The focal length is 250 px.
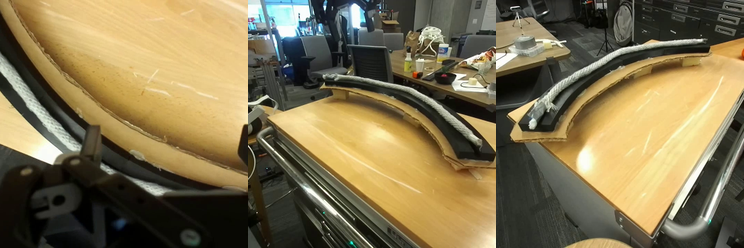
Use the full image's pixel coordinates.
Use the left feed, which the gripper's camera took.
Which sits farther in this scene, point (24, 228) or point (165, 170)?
point (165, 170)

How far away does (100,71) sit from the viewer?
415mm

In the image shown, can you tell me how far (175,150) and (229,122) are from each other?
0.105 metres

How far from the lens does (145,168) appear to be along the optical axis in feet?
1.302

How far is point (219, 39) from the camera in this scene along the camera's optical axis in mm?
355

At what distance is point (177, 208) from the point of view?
0.254 ft

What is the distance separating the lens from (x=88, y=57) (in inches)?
16.05

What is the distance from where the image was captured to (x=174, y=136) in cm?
44.3

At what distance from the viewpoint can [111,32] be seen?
1.253ft

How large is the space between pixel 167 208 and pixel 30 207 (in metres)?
0.047

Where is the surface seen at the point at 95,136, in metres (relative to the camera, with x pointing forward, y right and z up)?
(0.141, -0.016, -0.007)

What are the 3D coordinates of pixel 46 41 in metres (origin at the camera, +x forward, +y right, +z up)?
(0.410, -0.123, 0.132)

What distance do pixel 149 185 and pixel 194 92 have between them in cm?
16.6

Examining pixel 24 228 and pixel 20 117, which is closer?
pixel 24 228

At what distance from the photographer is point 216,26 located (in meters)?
0.348

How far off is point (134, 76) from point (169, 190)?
0.193m

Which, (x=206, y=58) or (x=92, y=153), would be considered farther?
(x=206, y=58)

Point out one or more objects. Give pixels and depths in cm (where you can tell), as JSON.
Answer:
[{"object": "table", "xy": [171, 51], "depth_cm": 37.7}, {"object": "rope", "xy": [24, 93]}]
